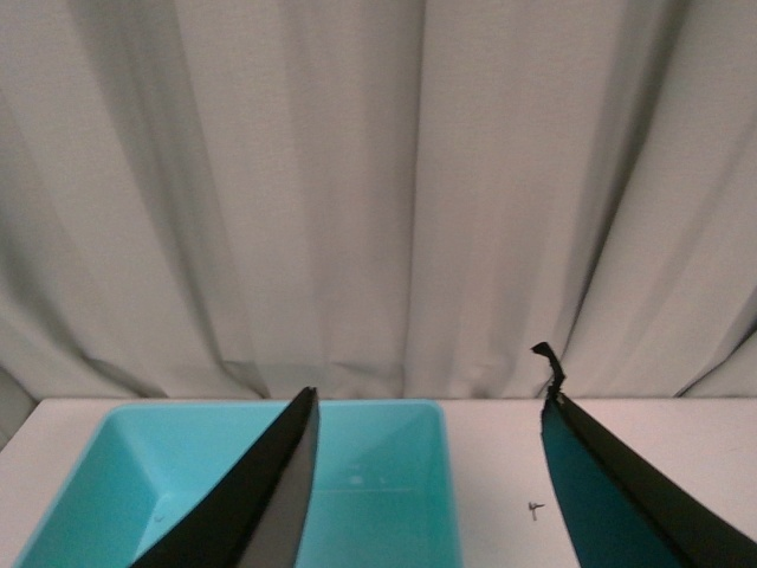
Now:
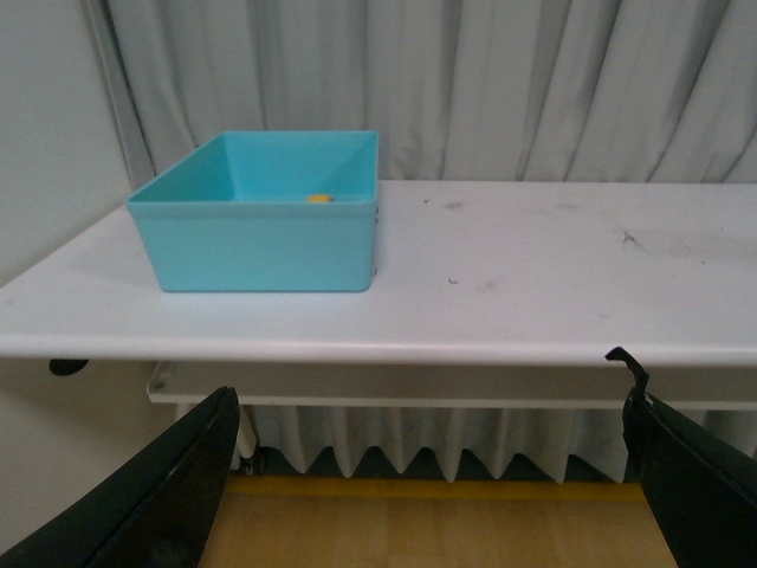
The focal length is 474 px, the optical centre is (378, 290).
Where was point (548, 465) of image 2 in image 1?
hidden
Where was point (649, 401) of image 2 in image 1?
on the gripper
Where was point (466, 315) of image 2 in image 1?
hidden
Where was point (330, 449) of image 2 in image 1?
hidden
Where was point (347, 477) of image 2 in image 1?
hidden
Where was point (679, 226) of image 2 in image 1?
out of view
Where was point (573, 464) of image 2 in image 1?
hidden
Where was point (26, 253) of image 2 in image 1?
out of view
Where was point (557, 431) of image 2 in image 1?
hidden
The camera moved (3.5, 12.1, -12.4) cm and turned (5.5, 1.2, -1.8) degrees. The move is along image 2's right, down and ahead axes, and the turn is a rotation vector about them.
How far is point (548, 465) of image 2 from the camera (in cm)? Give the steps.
Match in image 1: hidden, so can't triangulate
Depth ≈ 96.2 cm
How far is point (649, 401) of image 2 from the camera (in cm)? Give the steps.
Match in image 1: it moves with the camera, so can't triangulate
Depth ≈ 9.3 cm
